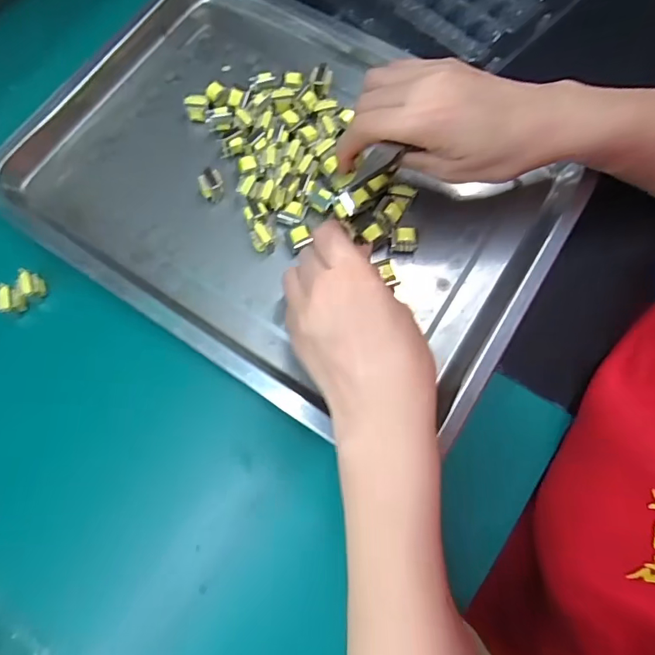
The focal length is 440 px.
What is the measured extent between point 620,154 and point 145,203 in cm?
33.0

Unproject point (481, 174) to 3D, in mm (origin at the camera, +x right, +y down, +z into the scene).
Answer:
(93, -96, 290)

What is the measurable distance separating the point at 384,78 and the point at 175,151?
178mm

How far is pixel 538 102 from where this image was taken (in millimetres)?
282

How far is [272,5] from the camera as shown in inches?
14.93

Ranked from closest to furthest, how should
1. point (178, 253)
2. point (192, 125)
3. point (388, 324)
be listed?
point (388, 324) < point (178, 253) < point (192, 125)

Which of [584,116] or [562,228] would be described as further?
[562,228]

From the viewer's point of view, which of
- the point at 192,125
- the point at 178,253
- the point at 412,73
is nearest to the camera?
the point at 412,73

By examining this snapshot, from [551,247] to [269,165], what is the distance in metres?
0.21

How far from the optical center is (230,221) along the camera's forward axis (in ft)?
1.12

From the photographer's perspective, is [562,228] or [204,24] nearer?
[562,228]

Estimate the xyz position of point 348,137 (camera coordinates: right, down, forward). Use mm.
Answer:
(11, -123, 289)

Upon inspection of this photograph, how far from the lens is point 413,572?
9.56 inches

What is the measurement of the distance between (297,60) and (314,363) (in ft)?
0.94

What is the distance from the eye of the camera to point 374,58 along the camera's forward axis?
371 millimetres

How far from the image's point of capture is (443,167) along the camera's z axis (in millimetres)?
288

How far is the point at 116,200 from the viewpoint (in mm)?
338

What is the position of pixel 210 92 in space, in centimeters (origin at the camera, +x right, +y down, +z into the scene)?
(-9.8, -19.4, 35.4)

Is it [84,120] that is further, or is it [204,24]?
[204,24]

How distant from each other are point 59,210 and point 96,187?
1.37 inches

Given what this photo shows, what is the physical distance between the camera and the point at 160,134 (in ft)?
1.18

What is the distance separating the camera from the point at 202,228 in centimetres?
33.9

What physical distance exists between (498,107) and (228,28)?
256 millimetres
